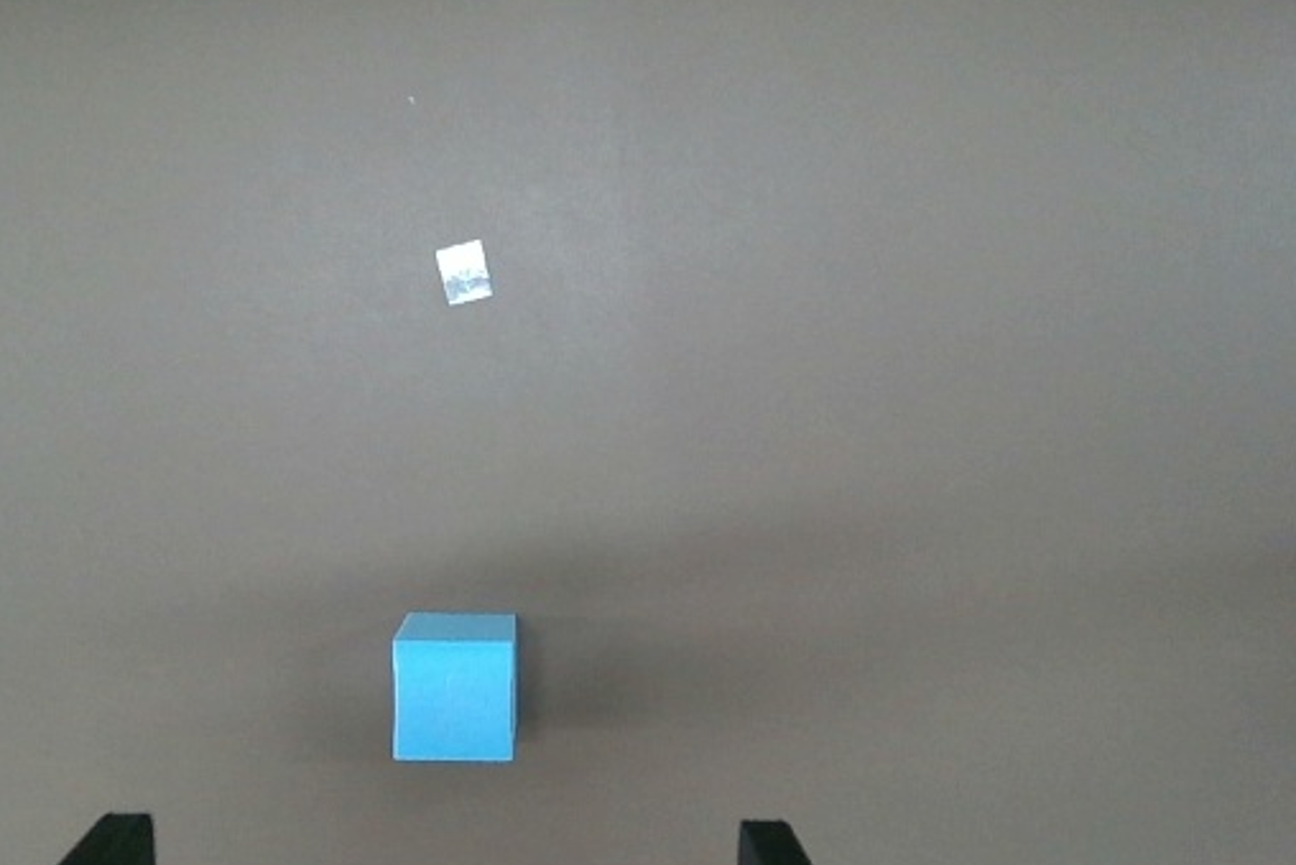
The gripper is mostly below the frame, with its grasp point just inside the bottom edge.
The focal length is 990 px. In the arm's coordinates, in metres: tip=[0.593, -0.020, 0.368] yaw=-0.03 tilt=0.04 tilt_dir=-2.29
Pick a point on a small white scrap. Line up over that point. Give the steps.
Small white scrap: at (463, 264)
Going straight down, the gripper lands at: (510, 500)
Gap right in the picture ≈ -0.024 m
Gap up in the picture ≈ 0.126 m
Picture right, in the arm's axes = (cos(yaw), sin(yaw)) = (cos(-0.03), sin(-0.03)) = (1.000, -0.030)
Picture up, in the arm's axes = (-sin(yaw), cos(yaw)) = (0.030, 1.000)
Move = gap right · picture right + gap up · picture up = -0.024 · (1.000, -0.030) + 0.126 · (0.030, 1.000) = (-0.020, 0.127) m
Goal = tip + move = (0.593, -0.020) + (-0.020, 0.127) = (0.573, 0.107) m
Length of the move = √((-0.020)² + 0.127²) = 0.129 m
Lined up already (within 0.02 m)? 0.129 ≥ 0.02, so no
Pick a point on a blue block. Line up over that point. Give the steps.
Blue block: at (450, 659)
Going straight down, the gripper lands at: (510, 500)
Gap right in the picture ≈ -0.030 m
Gap up in the picture ≈ -0.070 m
Picture right, in the arm's axes = (cos(yaw), sin(yaw)) = (cos(-0.03), sin(-0.03)) = (1.000, -0.030)
Picture up, in the arm's axes = (-sin(yaw), cos(yaw)) = (0.030, 1.000)
Move = gap right · picture right + gap up · picture up = -0.030 · (1.000, -0.030) + (-0.070) · (0.030, 1.000) = (-0.032, -0.069) m
Goal = tip + move = (0.593, -0.020) + (-0.032, -0.069) = (0.561, -0.089) m
Length of the move = √((-0.032)² + (-0.069)²) = 0.076 m
Lined up already (within 0.02 m)? 0.076 ≥ 0.02, so no
